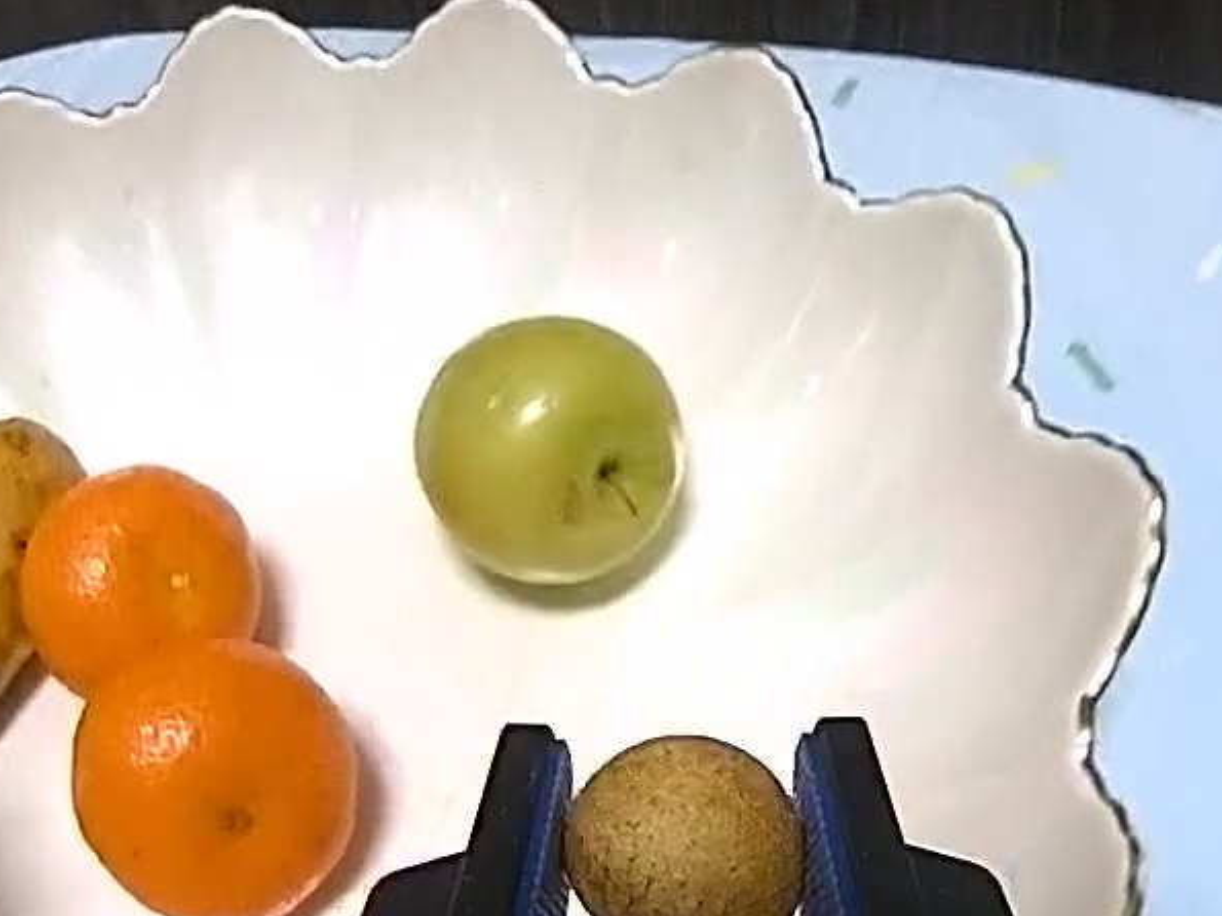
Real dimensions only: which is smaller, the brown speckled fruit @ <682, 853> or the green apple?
brown speckled fruit

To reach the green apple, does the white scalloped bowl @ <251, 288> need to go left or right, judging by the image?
right

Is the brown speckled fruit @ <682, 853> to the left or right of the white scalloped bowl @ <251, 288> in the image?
right

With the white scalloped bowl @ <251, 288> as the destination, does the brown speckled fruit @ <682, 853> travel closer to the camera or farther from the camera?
farther

